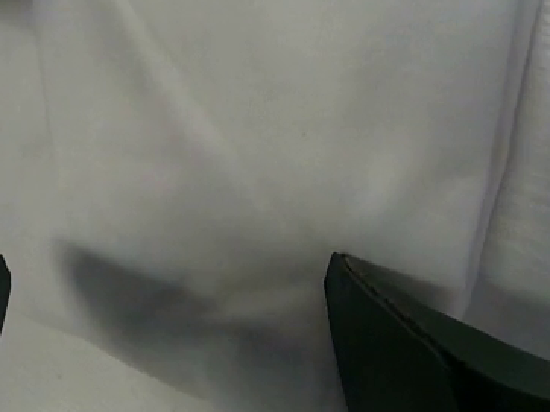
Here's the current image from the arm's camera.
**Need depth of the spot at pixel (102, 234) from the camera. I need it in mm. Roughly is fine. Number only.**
213

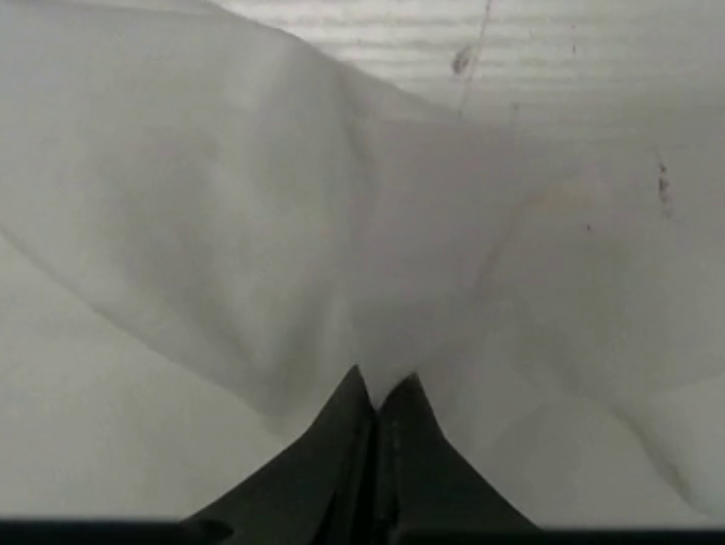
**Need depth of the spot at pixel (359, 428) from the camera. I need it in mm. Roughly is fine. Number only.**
110

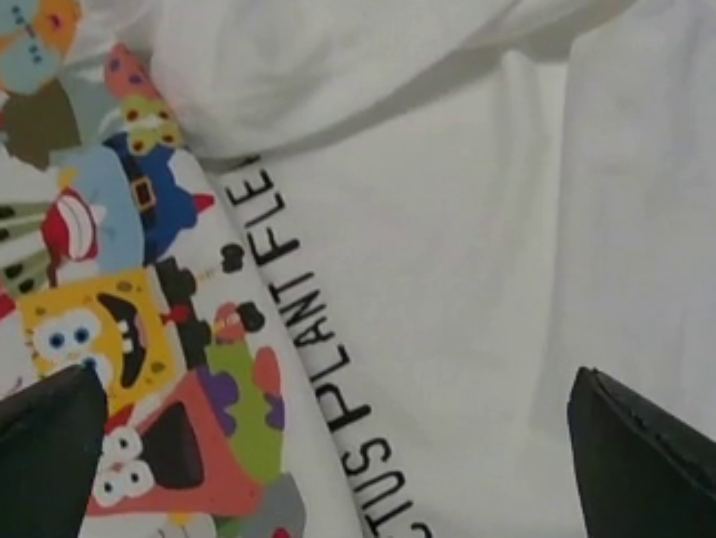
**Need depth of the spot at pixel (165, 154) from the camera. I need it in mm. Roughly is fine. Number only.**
360

